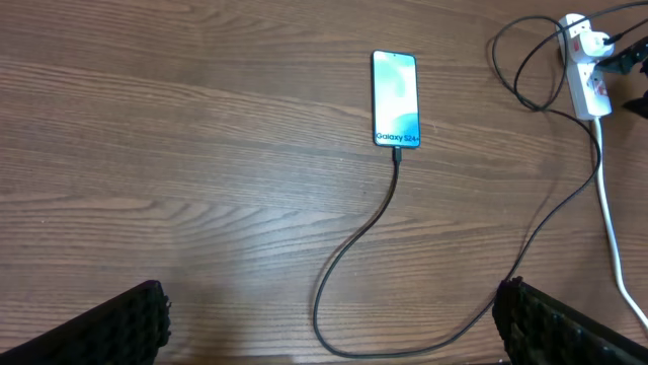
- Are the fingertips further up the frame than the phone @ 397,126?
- No
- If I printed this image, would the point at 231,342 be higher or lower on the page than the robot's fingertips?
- Lower
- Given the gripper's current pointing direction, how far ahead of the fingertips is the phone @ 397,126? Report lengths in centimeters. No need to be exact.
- Roughly 42 cm
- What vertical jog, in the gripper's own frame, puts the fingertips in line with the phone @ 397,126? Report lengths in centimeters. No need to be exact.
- Down by 7 cm
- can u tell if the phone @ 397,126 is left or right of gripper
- Right
